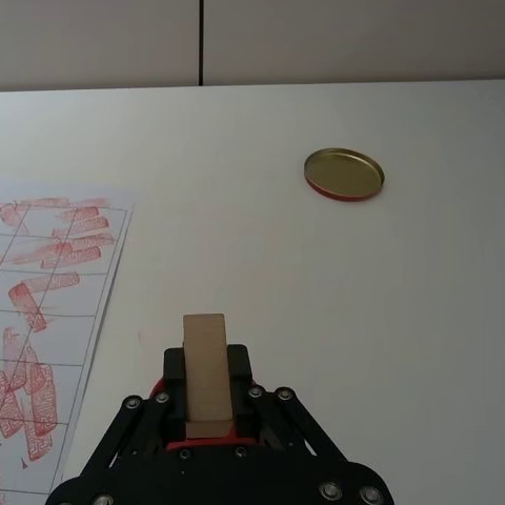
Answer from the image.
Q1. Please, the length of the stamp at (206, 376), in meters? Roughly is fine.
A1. 0.05 meters

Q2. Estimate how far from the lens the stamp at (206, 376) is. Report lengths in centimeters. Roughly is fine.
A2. 16 centimeters

